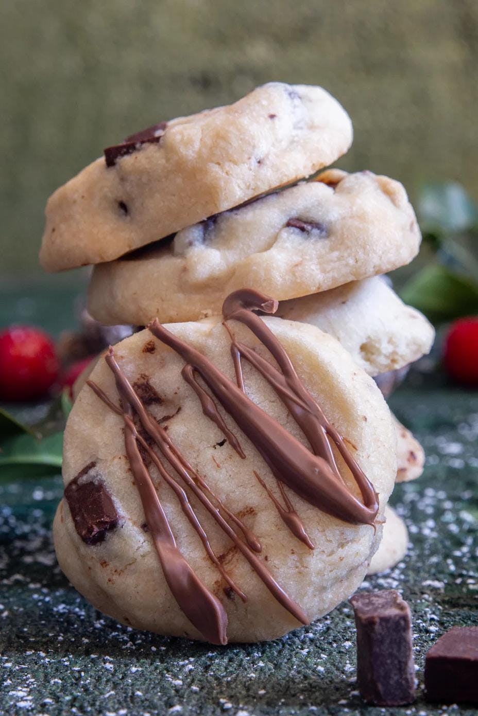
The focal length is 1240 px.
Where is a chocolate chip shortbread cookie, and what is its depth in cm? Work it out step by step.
Pixel: (225, 475)
Endpoints: (88, 595), (352, 361)
Apparent size = √((352 - 88)² + (595 - 361)²) = 353 px
Physical size ≈ 6.1 cm
Distance = focal length × physical size / apparent size = 1240 × 6.1 / 353 = 21.4 cm
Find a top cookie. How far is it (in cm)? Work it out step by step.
Pixel: (190, 173)
Endpoints: (42, 241), (341, 108)
Apparent size = √((341 - 42)² + (241 - 108)²) = 327 px
Physical size ≈ 6.2 cm
Distance = focal length × physical size / apparent size = 1240 × 6.2 / 327 = 23.5 cm
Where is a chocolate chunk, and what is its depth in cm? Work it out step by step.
Pixel: (383, 648)
Endpoints: (379, 592), (389, 705)
Apparent size = √((389 - 379)² + (705 - 592)²) = 113 px
Physical size ≈ 1.8 cm
Distance = focal length × physical size / apparent size = 1240 × 1.8 / 113 = 19.8 cm
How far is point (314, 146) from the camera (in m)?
0.234
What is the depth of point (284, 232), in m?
0.232
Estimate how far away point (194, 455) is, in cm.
21.6
